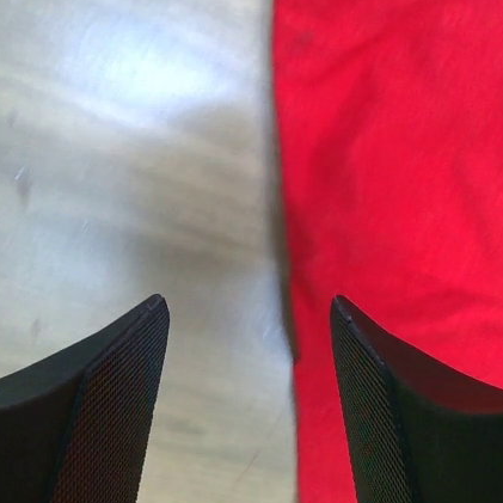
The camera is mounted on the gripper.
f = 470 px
[INFO] the red cloth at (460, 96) offset from the jaw tips along pointing direction: 0.084 metres
[INFO] lateral correction for the red cloth: right
